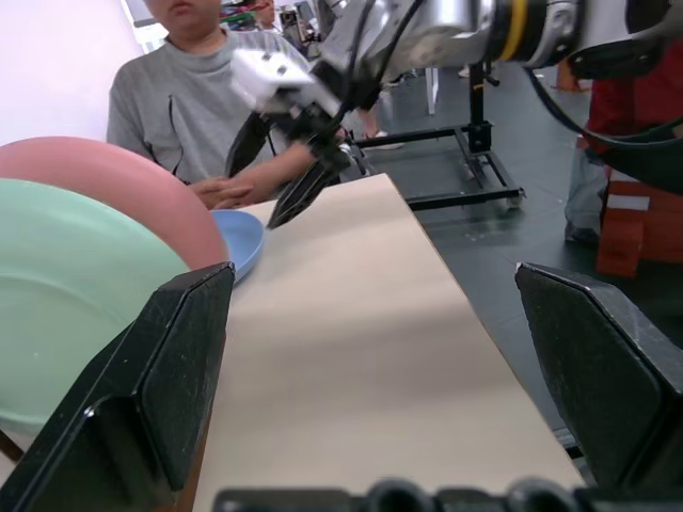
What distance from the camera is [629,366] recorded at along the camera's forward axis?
64 millimetres

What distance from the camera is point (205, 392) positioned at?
0.080 meters

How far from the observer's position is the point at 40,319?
22.2 cm

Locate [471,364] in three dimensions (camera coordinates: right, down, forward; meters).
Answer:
(0.096, 0.078, 0.306)

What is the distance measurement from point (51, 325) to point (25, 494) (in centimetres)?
21.2

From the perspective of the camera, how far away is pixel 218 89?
0.857 m

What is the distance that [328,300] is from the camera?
1.309 feet

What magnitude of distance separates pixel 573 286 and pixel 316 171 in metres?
0.300

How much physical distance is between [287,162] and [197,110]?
0.225 meters

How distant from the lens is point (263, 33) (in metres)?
0.899

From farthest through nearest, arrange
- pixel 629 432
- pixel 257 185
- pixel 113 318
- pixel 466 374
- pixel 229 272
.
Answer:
pixel 257 185, pixel 466 374, pixel 113 318, pixel 229 272, pixel 629 432

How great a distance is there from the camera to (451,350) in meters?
0.321

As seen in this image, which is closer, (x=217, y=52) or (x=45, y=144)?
(x=45, y=144)

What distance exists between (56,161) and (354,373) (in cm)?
25.1

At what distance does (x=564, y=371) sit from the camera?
81 mm

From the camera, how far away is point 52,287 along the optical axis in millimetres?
215

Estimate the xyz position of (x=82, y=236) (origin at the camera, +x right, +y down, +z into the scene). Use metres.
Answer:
(-0.132, -0.011, 0.212)

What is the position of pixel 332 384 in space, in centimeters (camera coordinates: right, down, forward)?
(-0.6, 9.5, 31.4)

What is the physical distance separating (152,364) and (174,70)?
946 millimetres

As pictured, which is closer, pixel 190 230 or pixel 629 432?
pixel 629 432

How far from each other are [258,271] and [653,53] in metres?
0.388

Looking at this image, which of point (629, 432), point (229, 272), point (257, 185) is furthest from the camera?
point (257, 185)

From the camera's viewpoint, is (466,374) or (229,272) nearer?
(229,272)
